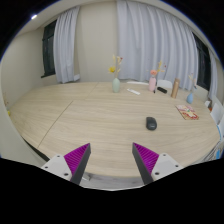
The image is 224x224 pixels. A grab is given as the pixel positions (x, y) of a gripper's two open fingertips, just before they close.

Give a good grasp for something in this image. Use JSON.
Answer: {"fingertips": [[144, 121], [157, 126]]}

